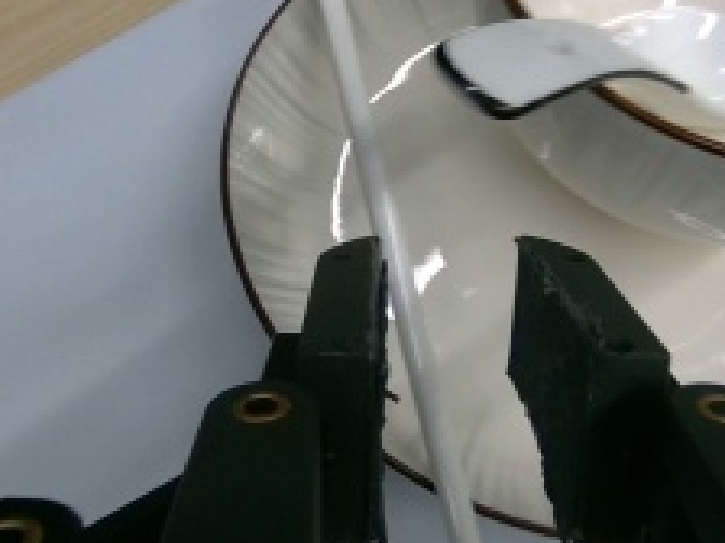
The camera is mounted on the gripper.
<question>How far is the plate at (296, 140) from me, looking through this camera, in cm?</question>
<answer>18.4 cm</answer>
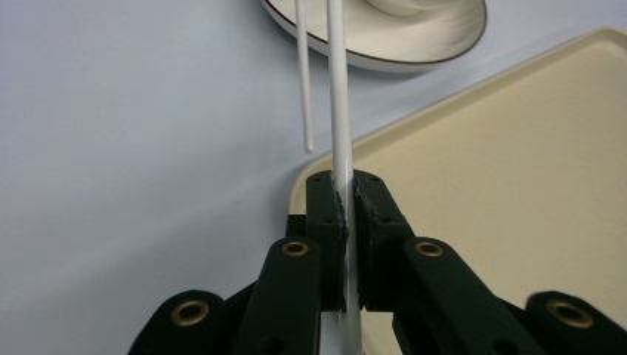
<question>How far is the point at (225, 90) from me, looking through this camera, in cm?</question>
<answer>20.4 cm</answer>
